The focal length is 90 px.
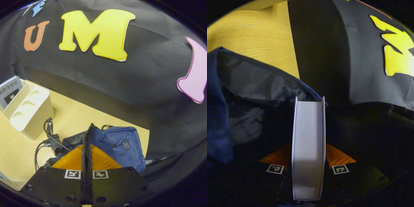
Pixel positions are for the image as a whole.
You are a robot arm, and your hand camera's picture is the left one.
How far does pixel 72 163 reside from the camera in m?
0.078

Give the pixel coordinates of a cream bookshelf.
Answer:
(29, 112)

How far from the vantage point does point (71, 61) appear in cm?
42.3

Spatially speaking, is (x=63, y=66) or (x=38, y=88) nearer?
(x=38, y=88)

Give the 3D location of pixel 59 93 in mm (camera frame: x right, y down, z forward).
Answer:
(-306, -92, 622)

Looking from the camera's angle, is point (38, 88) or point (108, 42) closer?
point (108, 42)

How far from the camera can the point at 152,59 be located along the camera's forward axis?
277 mm

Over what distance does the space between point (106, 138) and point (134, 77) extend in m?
0.311

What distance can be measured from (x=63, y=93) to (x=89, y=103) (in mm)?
204

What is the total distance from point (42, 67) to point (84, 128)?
1.767 feet

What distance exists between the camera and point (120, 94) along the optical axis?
1.409 feet

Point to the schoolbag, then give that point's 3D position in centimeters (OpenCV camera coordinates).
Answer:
(119, 143), at (7.7, 19.7, 38.0)

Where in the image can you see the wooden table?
(1, 143)

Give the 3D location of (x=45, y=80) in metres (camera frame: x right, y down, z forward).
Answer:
(-0.411, -0.207, 0.581)

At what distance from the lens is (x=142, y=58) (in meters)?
0.296

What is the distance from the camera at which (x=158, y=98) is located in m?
0.354

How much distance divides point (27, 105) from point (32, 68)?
0.458 meters

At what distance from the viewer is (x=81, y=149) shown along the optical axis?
0.111 m

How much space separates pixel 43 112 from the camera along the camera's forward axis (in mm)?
349
